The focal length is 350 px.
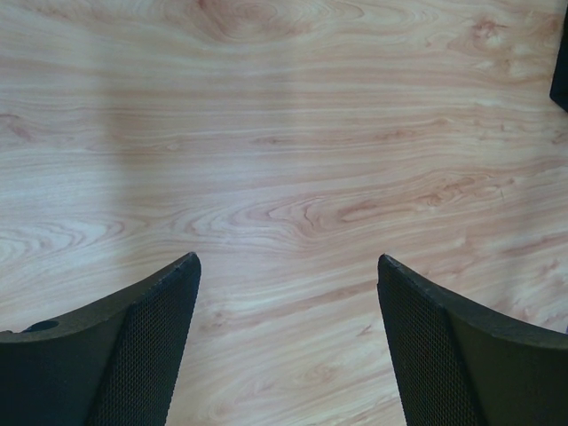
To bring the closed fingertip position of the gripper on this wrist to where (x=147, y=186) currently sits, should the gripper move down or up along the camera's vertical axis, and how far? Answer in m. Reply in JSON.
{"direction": "up", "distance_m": 0.043}

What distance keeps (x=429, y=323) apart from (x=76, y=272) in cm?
27.2

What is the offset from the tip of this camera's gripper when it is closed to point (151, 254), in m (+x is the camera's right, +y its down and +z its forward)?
(-0.116, 0.012, 0.144)

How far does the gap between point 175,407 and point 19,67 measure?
0.318m

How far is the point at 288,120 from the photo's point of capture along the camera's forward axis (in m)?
0.314

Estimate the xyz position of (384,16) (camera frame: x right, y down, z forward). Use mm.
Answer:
(91, -191, 329)

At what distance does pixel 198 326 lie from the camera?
32.9cm

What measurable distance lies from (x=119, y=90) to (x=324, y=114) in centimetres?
17.5

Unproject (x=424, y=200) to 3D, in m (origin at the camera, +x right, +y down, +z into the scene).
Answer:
(0.162, -0.019, 0.417)

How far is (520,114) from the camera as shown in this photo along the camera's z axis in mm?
453

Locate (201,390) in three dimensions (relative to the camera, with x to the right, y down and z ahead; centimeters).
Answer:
(-9.0, 17.8, 35.0)

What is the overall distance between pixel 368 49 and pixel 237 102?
14.2 centimetres

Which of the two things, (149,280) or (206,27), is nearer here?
(149,280)

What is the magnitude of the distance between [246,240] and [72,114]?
0.559ft

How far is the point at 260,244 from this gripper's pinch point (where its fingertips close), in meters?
0.188

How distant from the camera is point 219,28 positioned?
0.269 m

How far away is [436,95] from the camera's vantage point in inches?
15.04

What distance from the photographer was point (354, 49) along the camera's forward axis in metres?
0.324

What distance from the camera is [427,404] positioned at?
3.68 inches

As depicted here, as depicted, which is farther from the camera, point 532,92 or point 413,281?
point 532,92

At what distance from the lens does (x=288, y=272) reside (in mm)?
358

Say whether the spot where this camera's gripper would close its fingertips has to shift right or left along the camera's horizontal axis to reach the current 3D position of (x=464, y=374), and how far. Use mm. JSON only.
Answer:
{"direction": "right", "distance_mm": 39}

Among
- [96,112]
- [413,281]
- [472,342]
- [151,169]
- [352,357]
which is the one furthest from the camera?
[352,357]

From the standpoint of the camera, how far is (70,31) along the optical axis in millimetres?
230

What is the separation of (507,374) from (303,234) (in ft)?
0.971

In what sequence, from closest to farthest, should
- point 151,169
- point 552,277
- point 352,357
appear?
point 151,169
point 352,357
point 552,277

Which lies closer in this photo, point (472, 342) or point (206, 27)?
point (472, 342)
